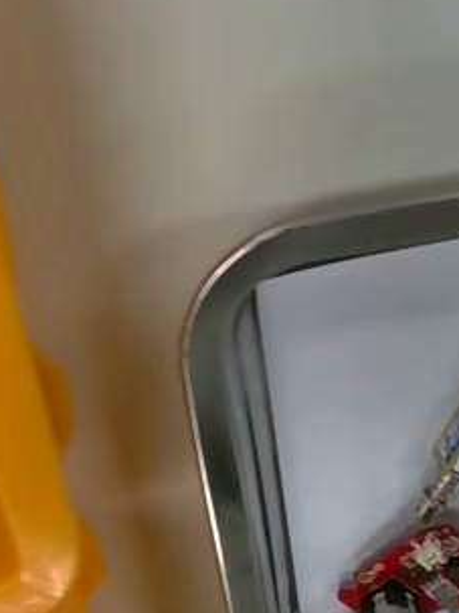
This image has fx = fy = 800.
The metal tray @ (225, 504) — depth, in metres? Around 0.238m.
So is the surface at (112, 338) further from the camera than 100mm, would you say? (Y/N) Y.
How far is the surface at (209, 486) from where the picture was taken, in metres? Around 0.234m.
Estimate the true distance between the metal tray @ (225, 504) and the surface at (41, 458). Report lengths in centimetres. Around 7.6cm.
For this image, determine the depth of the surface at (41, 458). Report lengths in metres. Around 0.179m.
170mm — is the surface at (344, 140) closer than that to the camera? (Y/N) N.
